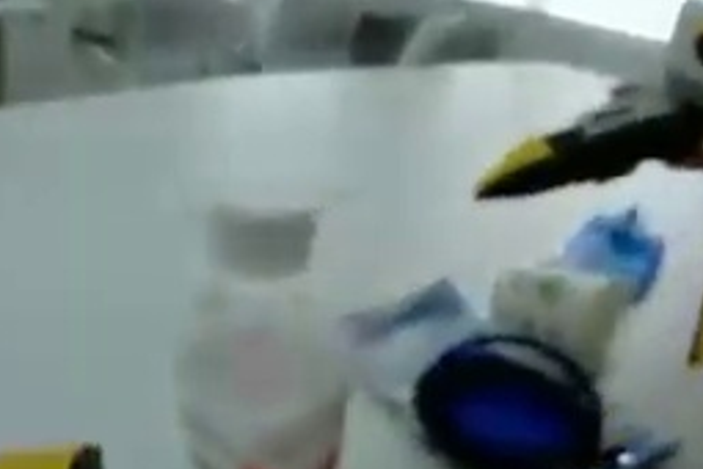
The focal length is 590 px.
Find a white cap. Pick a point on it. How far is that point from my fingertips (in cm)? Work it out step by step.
Where the fingertips would meet: pixel (428, 432), depth ≈ 12.4 cm
White cap: pixel (255, 241), depth ≈ 16.5 cm
Forward = object depth - fingertip depth = 16.5 - 12.4 = 4.1 cm
Right of the fingertips ≈ -5.1 cm
Down from the fingertips ≈ -4.0 cm
Distance = √(forward² + right² + down²) = √(4.1² + (-5.1)² + (-4.0)²) = 7.7 cm
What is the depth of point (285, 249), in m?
0.168
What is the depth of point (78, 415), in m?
0.278
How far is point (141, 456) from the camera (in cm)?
26.4
